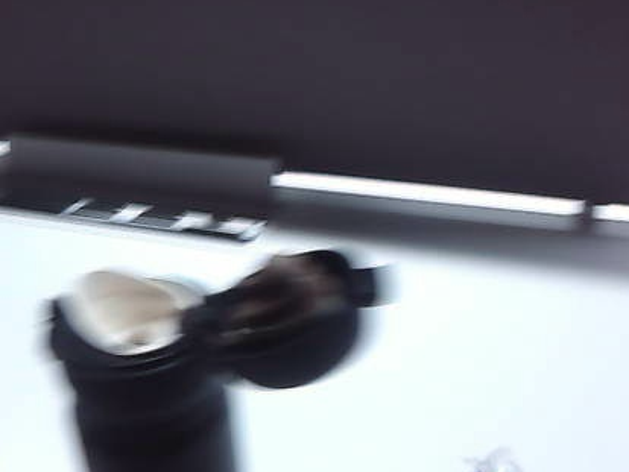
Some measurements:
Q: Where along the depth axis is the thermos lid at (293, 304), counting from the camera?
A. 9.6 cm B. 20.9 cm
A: B
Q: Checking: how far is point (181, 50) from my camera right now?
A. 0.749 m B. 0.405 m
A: A
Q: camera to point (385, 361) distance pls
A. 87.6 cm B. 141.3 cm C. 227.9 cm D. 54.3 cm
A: D
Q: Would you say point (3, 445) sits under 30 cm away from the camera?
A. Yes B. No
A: B
